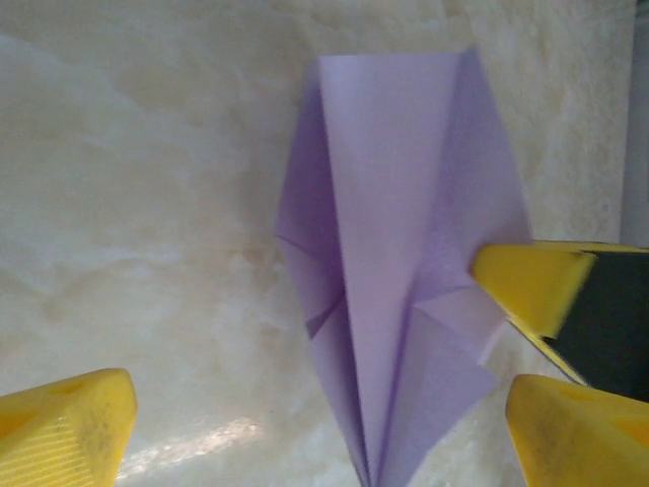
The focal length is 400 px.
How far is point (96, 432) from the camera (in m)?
0.079
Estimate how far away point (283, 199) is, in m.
0.185
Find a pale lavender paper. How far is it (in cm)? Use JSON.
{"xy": [402, 183], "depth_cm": 15.3}
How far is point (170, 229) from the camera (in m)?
0.152
